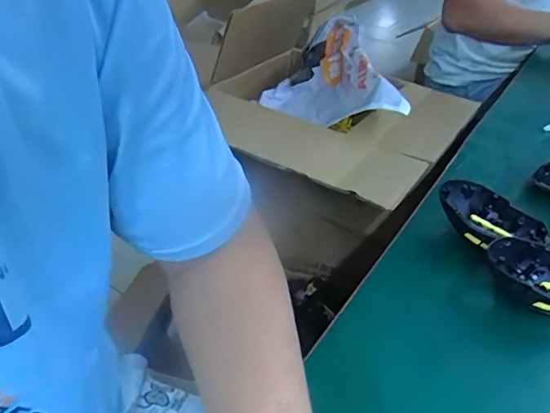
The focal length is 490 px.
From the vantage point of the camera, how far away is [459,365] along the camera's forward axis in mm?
425

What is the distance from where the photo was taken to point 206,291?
354 mm

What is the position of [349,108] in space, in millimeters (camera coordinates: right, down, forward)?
(145, -190, 951)

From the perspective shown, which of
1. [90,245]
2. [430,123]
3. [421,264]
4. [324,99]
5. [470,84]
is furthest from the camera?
[470,84]

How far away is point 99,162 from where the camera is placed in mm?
272

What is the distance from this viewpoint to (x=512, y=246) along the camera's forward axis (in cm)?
45.8

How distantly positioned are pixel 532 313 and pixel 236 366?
11.02 inches

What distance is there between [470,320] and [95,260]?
1.112 feet

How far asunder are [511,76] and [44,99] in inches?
45.56

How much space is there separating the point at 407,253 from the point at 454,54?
950 millimetres

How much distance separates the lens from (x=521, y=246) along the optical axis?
18.29 inches

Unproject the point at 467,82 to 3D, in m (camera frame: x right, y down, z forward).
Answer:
(0.490, -0.316, 1.249)

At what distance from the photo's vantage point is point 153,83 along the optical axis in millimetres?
281

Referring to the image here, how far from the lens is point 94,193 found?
0.278 meters

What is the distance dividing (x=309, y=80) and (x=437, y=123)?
314mm

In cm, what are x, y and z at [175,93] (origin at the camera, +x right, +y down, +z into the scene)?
(-6.0, -6.8, 29.7)

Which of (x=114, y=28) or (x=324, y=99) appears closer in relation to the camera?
(x=114, y=28)

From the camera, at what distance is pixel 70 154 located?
10.09 inches

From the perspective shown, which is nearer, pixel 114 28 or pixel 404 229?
pixel 114 28

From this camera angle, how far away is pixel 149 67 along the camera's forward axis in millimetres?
276

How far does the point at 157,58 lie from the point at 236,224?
13.3 centimetres

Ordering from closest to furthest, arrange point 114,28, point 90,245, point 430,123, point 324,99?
1. point 114,28
2. point 90,245
3. point 324,99
4. point 430,123

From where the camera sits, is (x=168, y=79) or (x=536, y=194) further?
(x=536, y=194)
